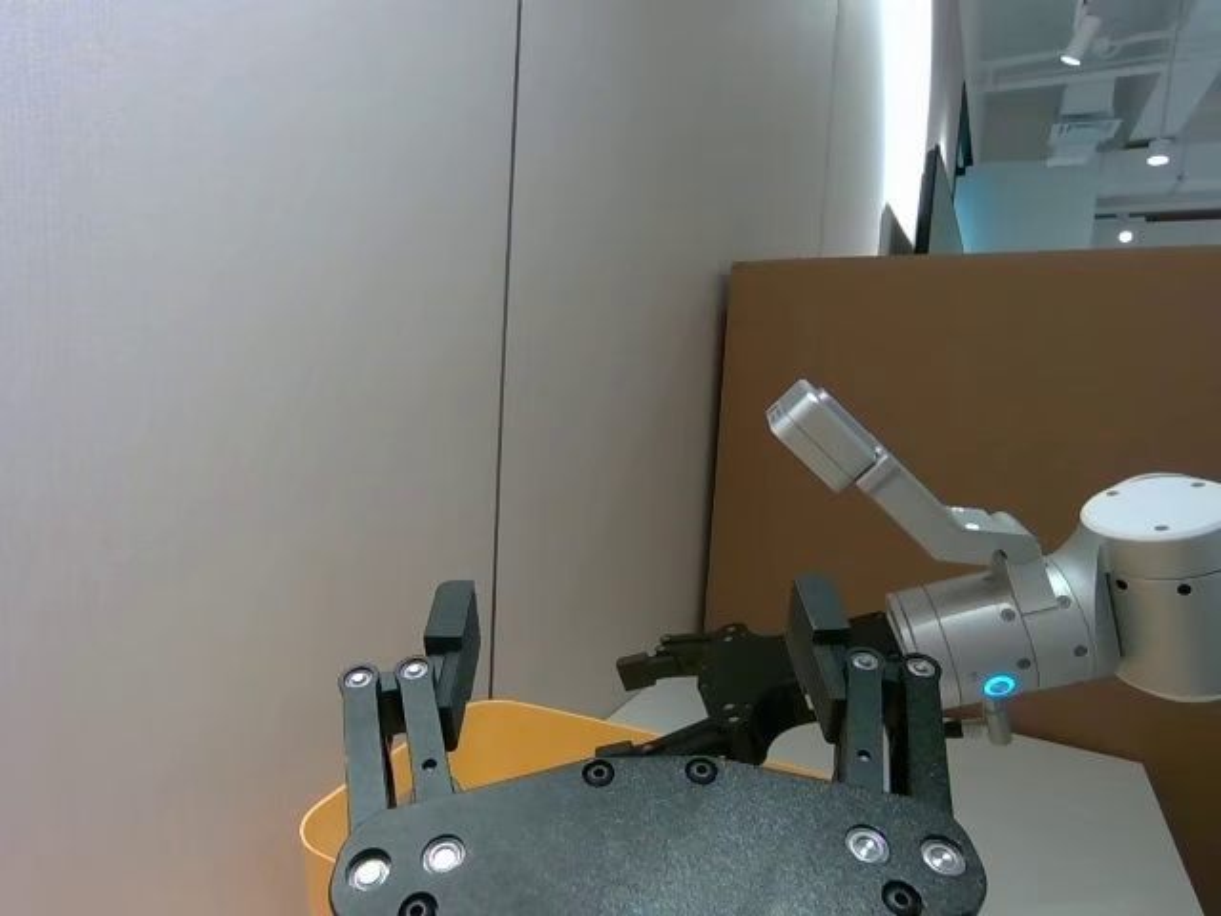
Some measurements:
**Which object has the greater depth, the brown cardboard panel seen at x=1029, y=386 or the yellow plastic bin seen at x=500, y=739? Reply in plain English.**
Between the brown cardboard panel seen at x=1029, y=386 and the yellow plastic bin seen at x=500, y=739, the more distant from the lens is the brown cardboard panel.

